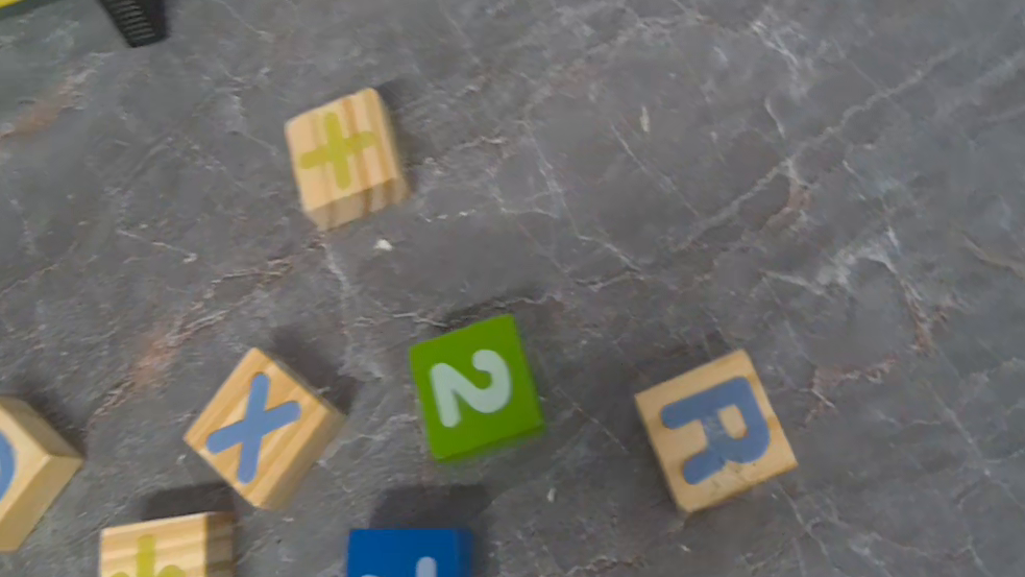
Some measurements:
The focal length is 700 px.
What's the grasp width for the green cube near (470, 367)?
30 mm
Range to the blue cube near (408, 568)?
173 mm
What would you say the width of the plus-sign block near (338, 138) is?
31 mm
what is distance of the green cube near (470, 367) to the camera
183 mm
